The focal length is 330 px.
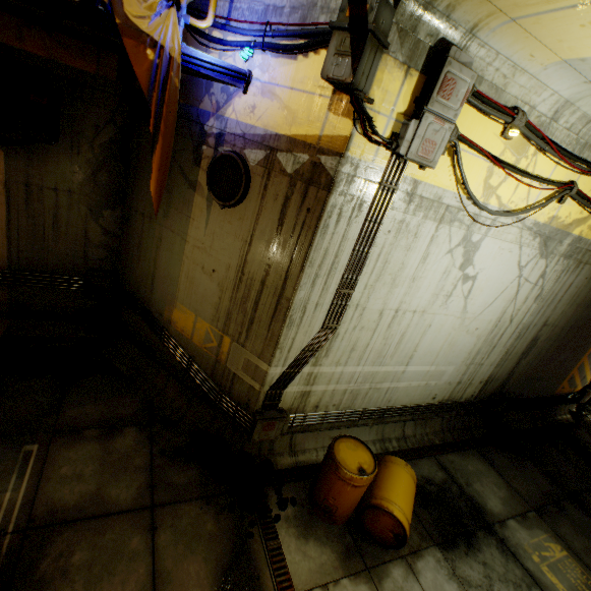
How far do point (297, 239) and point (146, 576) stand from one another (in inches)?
186

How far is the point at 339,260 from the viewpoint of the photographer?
4.73 m

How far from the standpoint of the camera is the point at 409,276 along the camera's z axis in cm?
543

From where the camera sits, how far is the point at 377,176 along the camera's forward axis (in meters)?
4.28

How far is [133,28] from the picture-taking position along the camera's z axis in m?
3.65

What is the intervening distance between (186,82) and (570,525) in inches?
443

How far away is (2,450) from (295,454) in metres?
4.73

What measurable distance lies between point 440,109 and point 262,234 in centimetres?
276

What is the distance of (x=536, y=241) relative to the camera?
6271 mm

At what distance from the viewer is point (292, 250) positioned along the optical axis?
4603 millimetres

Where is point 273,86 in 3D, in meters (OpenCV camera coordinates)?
(-0.30, -2.78, 4.22)

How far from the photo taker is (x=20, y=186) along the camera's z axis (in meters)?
5.58

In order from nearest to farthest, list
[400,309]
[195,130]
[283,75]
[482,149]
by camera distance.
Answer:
[283,75]
[482,149]
[195,130]
[400,309]

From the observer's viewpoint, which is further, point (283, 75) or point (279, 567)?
point (279, 567)

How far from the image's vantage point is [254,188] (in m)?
4.70

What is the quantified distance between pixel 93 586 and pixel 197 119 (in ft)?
20.9

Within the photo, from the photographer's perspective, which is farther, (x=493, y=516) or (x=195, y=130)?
(x=493, y=516)

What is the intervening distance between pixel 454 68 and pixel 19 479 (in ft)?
25.6

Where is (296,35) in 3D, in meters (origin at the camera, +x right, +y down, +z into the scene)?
(0.01, -3.17, 3.85)

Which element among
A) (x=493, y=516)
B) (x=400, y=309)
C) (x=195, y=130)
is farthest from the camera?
(x=493, y=516)

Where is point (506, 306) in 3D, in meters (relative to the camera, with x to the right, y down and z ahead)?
(4.40, 0.22, 6.99)

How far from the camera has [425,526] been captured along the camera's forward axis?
19.8 ft

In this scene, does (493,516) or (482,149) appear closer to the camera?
(482,149)
